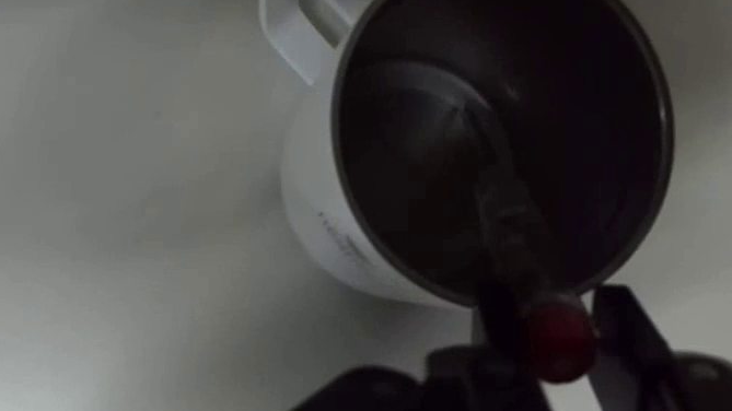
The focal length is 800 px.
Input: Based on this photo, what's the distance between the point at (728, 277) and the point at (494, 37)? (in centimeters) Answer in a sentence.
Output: The distance from the point at (728, 277) to the point at (494, 37) is 15.1 cm.
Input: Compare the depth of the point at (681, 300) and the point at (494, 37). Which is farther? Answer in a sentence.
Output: Comparing the point at (681, 300) with the point at (494, 37), the object at greater depth is the point at (681, 300).
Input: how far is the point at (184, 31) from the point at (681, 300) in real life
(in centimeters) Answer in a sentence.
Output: As the crow flies, the point at (681, 300) to the point at (184, 31) is 20.3 cm.
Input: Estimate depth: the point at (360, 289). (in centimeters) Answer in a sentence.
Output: The camera depth at the point at (360, 289) is 26.7 cm.
